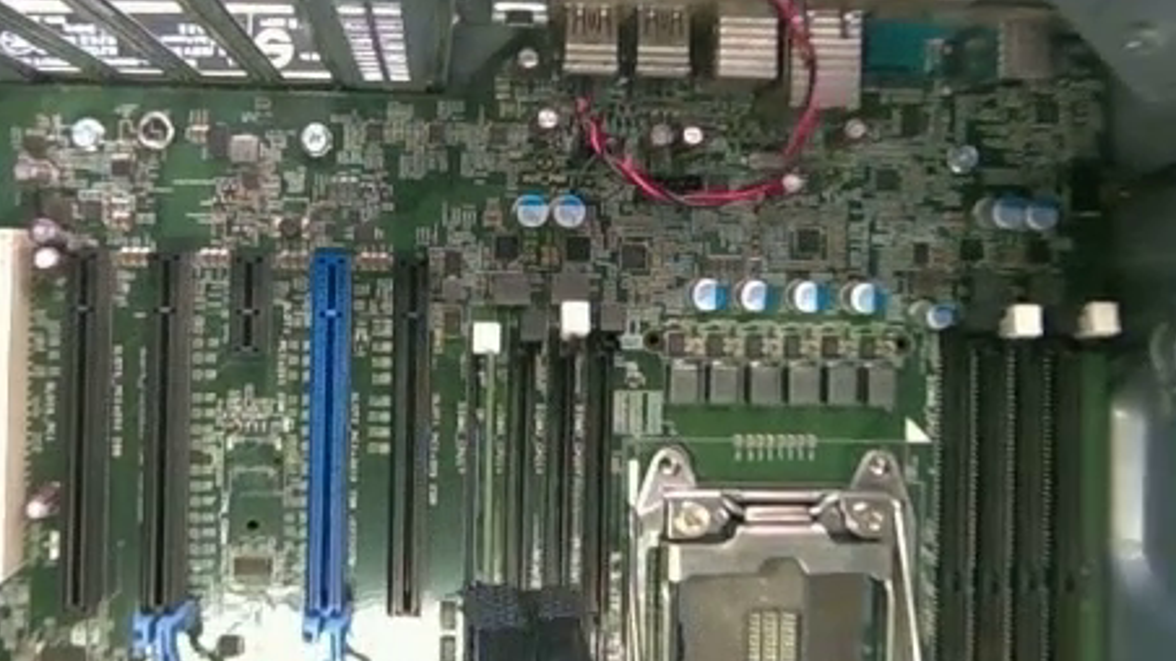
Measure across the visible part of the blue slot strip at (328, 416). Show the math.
Real size ~ 9.5 cm
Endpoints: (325, 631), (331, 251)
Apparent size = sqrt((331 - 325)**2 + (631 - 251)**2) = 380 px
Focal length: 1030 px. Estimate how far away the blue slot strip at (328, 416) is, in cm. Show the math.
Depth = focal length * real size / apparent size = 1030 * 9.5 / 380 = 25.8 cm
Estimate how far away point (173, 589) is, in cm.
25.5
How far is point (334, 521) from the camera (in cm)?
25.7
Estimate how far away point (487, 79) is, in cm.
26.9
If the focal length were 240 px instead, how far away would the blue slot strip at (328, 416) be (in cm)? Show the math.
Depth = focal length * real size / apparent size = 240 * 9.5 / 380 = 6.0 cm
